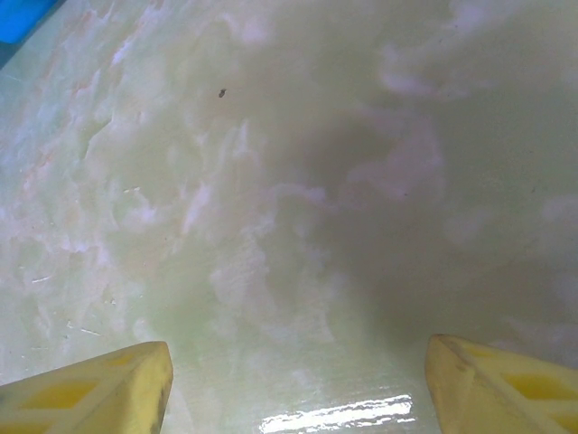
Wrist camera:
Depth reading at the surface at column 104, row 194? Around 6.8 inches.
As seen in the photo, which lies farther from the camera: the surface at column 40, row 89 or the surface at column 189, row 353? The surface at column 40, row 89.
Less than 10 inches between the lens and the surface at column 384, row 317? Yes.
checking depth order, the surface at column 0, row 233 or the surface at column 503, row 409 nearer the camera? The surface at column 503, row 409.
Could you estimate how far the surface at column 369, row 377 is from the camera? Around 4.4 inches.
Could you tell me how far apart the surface at column 40, row 89 and the surface at column 189, row 353 really are? Around 6.8 inches.
Give an estimate of the distance between the surface at column 503, row 409 and the surface at column 0, row 233. Around 10.5 inches.
